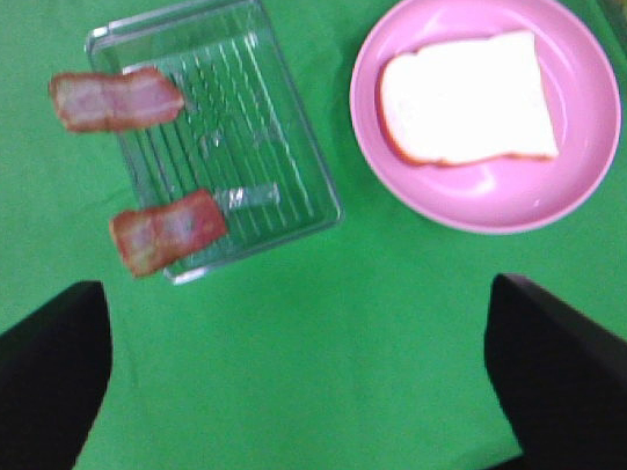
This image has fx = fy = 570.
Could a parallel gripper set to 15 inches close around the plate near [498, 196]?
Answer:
yes
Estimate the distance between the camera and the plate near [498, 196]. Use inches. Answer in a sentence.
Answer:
The plate near [498, 196] lies at roughly 17.9 inches from the camera.
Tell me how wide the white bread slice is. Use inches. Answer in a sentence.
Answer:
From the image, the width of the white bread slice is estimated at 5.1 inches.
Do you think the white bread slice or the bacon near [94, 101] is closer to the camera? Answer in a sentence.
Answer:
The nearer to the camera, of the white bread slice and the bacon near [94, 101], is the bacon.
